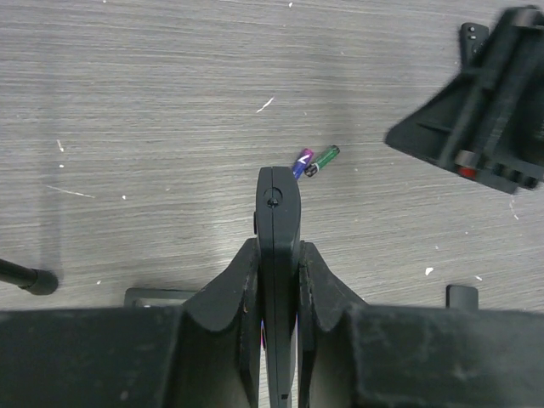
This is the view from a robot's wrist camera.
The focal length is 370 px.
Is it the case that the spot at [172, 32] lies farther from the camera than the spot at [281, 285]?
Yes.
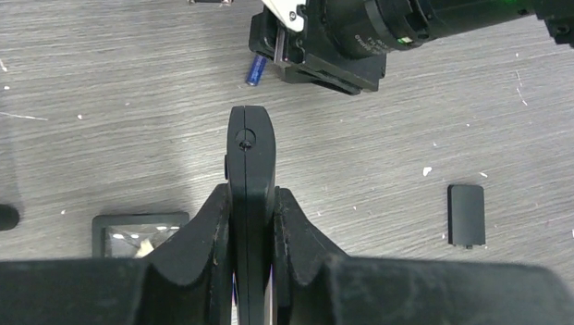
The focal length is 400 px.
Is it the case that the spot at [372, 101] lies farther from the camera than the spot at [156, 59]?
Yes.
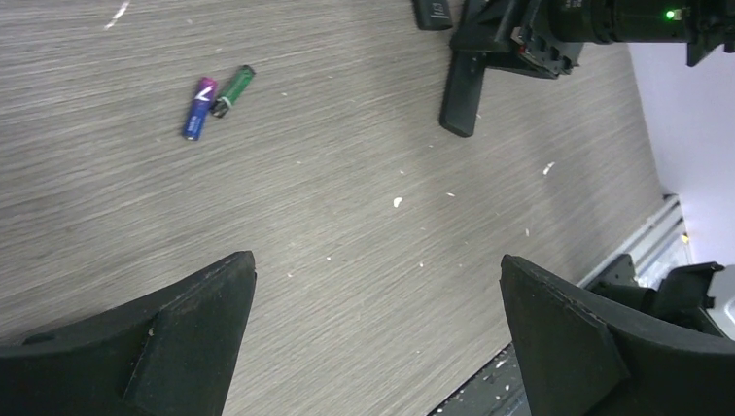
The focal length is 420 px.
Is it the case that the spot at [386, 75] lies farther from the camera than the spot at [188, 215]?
Yes.
